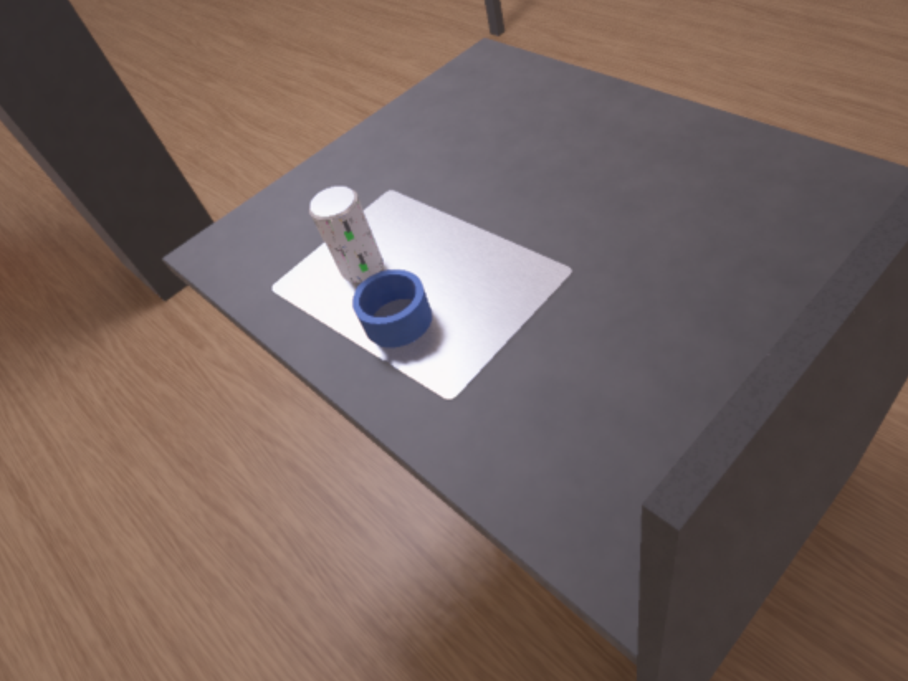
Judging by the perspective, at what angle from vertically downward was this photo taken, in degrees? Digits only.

42

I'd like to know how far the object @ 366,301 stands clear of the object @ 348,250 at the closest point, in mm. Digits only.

45

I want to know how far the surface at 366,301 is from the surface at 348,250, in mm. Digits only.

77

